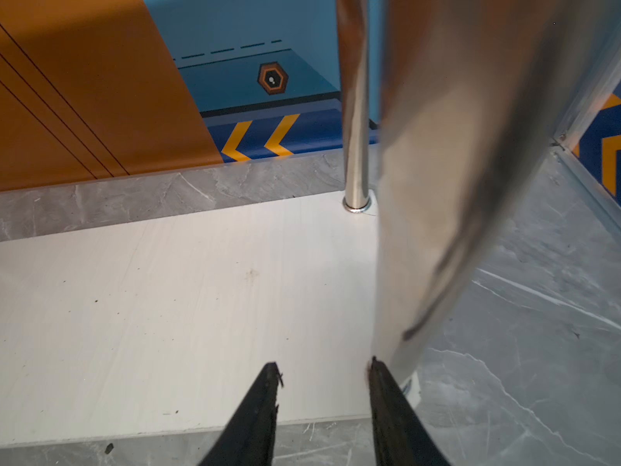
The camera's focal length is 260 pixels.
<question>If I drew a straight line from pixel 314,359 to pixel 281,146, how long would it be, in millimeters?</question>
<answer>Approx. 370 mm</answer>
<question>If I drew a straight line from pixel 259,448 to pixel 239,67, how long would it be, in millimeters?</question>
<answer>Approx. 429 mm</answer>
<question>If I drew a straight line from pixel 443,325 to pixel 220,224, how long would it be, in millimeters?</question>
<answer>Approx. 257 mm</answer>
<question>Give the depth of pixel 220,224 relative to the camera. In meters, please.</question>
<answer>Approx. 0.30 m</answer>
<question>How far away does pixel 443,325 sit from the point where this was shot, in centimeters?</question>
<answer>Approx. 25 cm</answer>
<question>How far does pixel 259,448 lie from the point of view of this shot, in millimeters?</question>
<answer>Approx. 71 mm</answer>
